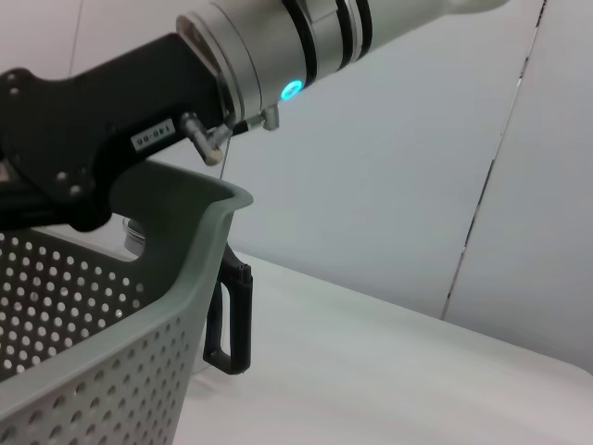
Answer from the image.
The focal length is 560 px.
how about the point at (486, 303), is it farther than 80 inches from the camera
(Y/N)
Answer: N.
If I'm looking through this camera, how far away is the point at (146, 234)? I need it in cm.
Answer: 32.8 centimetres.
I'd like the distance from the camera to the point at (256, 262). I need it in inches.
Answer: 33.7 inches.
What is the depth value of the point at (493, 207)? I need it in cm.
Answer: 79.3 centimetres.
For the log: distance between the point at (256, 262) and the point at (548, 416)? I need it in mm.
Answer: 440 millimetres.
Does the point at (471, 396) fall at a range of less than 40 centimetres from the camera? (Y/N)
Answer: N.
